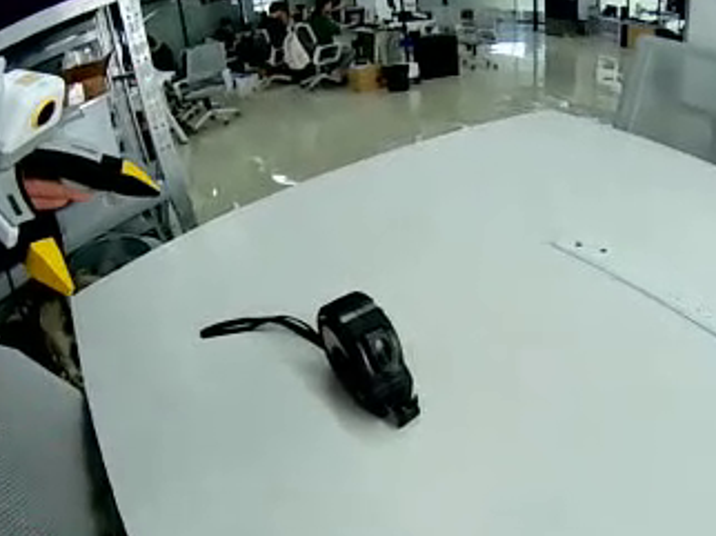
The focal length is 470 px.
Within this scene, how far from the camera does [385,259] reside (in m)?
0.586

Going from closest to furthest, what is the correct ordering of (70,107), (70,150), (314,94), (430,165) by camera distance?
(70,150) < (430,165) < (70,107) < (314,94)

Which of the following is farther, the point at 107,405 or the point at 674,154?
the point at 674,154

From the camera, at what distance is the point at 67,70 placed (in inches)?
43.85

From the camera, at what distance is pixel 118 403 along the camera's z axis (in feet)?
1.442

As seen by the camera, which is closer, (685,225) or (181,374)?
(181,374)

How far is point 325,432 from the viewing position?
0.374m

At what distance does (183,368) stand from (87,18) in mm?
1429

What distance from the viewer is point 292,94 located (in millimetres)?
5459

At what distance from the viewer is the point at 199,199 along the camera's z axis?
3.160 meters

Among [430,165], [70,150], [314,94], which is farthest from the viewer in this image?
[314,94]

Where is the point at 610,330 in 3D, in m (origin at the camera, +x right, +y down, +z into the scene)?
(0.255, 0.055, 0.429)

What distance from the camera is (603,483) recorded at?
0.292 meters

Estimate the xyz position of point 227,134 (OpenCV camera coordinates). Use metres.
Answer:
(-1.278, -1.359, 4.470)

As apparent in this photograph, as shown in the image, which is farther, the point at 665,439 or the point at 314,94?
the point at 314,94

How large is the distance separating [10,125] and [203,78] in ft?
16.716

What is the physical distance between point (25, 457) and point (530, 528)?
1.347 feet

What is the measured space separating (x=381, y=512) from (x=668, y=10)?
22.698 feet

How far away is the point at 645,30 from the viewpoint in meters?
4.913

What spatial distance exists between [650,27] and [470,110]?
11.424ft

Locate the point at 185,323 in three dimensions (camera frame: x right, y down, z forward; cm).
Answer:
(-20.6, 6.0, 53.8)

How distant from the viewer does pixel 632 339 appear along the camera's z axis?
1.361ft

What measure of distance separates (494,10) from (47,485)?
7048 millimetres
